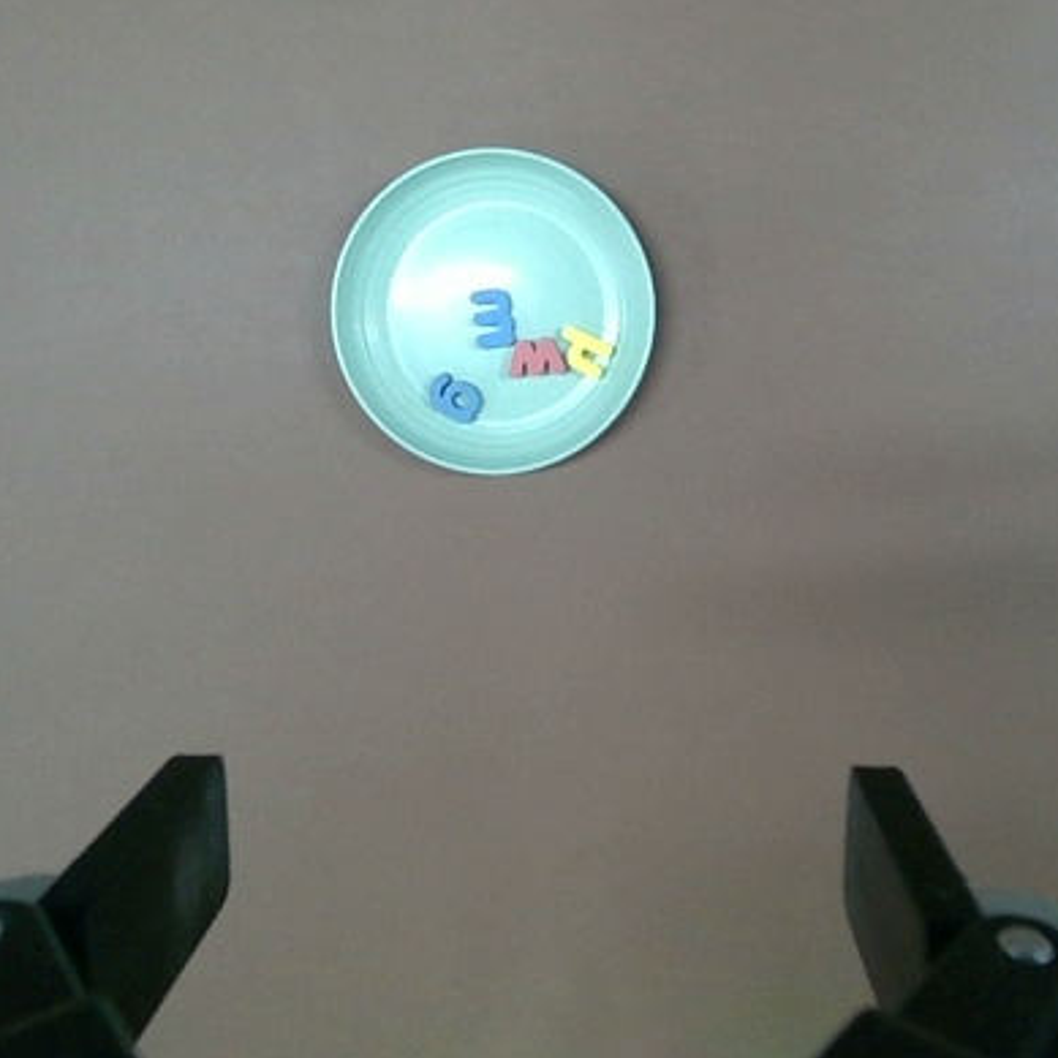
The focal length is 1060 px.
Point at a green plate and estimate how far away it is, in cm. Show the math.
Location: (485, 243)
Opposite edges: (493, 150), (493, 474)
Size in pixels = 474 − 150 = 324 px
Actual size ≈ 19.9 cm
Depth = focal length × actual size ÷ size in pixels = 1060 × 19.9 ÷ 324 = 65.1 cm
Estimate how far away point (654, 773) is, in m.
0.696
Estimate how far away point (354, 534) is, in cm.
68.5
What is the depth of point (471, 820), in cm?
70.0
